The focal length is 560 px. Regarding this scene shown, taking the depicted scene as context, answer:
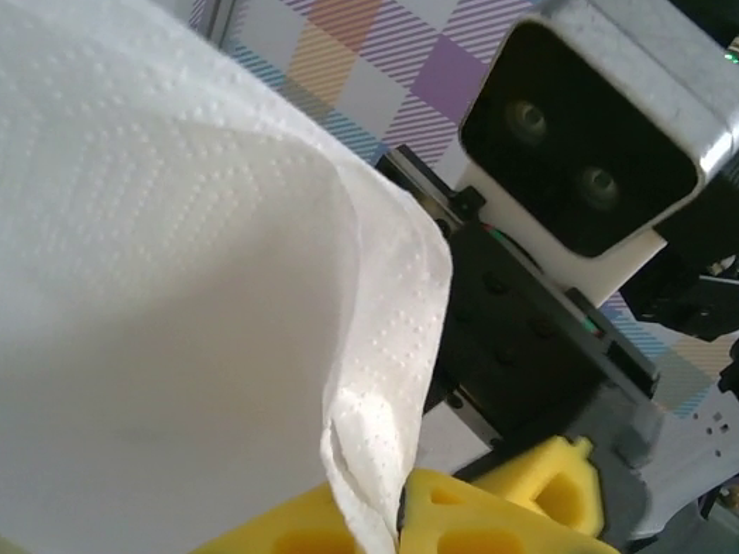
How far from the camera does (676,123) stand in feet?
0.296

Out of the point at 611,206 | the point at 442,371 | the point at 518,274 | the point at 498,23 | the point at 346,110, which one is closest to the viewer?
the point at 611,206

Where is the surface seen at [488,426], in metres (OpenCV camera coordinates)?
(0.037, 0.046, 0.169)

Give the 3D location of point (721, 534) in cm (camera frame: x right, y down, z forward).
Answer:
(45.2, 33.1, 67.8)

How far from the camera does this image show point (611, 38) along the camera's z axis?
0.308ft

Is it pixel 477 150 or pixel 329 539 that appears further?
pixel 477 150

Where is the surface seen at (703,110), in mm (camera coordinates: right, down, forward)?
(56, -28, 90)

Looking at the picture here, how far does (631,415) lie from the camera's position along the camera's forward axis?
0.129 meters

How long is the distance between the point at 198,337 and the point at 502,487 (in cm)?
7.2

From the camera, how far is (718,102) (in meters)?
0.091

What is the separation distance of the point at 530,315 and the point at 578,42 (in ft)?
0.216

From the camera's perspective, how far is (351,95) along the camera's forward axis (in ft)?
2.673

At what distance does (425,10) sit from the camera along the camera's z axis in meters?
0.721

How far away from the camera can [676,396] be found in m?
0.793

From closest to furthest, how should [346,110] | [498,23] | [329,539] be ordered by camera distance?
1. [329,539]
2. [498,23]
3. [346,110]

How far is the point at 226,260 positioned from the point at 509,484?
75 mm

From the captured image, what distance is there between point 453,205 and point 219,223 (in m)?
0.071

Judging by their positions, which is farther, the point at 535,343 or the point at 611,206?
the point at 535,343

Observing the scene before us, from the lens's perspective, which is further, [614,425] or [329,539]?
[614,425]

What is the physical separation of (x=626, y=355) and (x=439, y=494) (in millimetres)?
87

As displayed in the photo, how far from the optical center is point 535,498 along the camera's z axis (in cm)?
11.6

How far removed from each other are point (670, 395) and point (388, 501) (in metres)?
0.861

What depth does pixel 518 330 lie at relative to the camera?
141mm
